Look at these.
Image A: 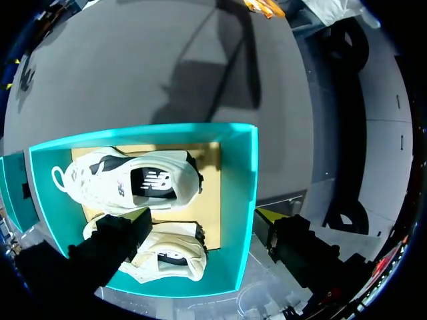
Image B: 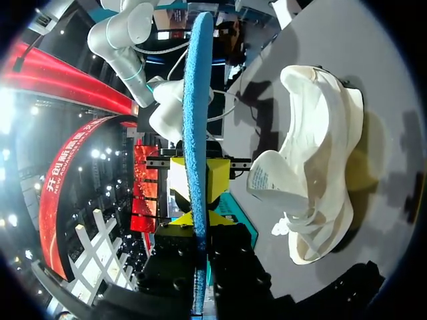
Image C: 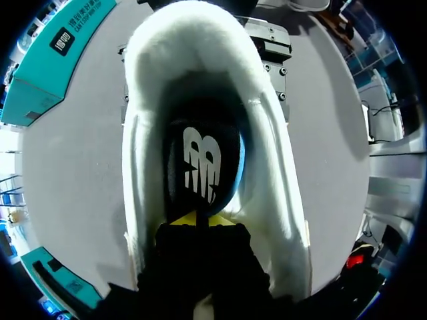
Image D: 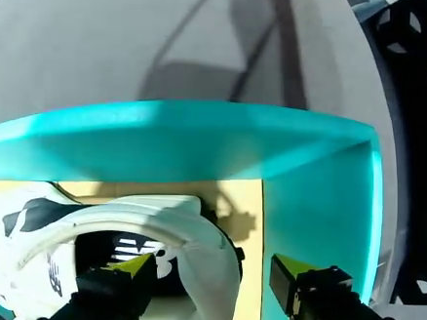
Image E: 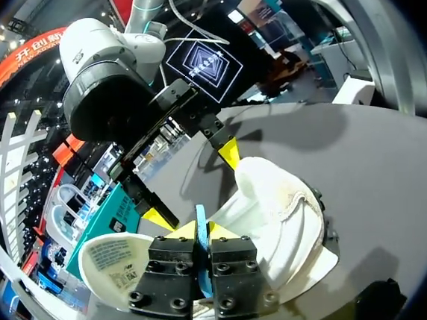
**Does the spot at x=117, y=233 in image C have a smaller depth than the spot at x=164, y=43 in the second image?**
Yep.

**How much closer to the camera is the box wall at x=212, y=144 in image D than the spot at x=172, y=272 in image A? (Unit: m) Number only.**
0.119

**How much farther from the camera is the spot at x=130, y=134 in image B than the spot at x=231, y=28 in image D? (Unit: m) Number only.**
6.251

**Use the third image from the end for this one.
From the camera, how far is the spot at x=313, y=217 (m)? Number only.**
0.143

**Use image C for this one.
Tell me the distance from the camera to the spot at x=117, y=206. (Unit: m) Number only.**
0.137

